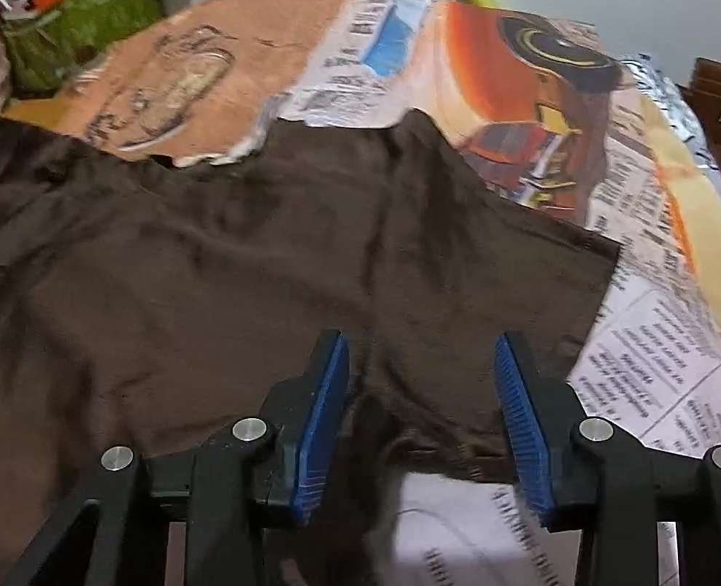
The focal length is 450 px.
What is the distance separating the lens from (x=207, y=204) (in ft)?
0.846

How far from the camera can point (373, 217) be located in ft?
0.683

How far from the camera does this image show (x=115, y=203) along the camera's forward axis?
0.899 feet

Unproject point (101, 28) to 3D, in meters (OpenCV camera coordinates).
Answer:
(-0.905, -0.829, 1.128)

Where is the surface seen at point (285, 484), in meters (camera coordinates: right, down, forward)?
(-0.013, 0.033, 0.071)

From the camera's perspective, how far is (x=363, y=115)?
0.991 ft

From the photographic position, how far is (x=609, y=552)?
0.048 metres

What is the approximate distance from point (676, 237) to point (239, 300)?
0.283 meters

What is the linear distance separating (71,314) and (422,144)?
200 millimetres

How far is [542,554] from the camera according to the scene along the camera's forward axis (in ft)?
0.374

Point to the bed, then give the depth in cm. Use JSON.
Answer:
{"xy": [686, 219], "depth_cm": 27.0}

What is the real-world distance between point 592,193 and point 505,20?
0.283 meters

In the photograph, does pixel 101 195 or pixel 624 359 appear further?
pixel 101 195

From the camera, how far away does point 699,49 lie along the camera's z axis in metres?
0.878

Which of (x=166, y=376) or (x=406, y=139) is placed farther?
(x=406, y=139)

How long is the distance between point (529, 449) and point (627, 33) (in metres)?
1.355

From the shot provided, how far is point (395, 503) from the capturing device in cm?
13.9

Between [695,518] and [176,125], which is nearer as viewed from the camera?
[695,518]
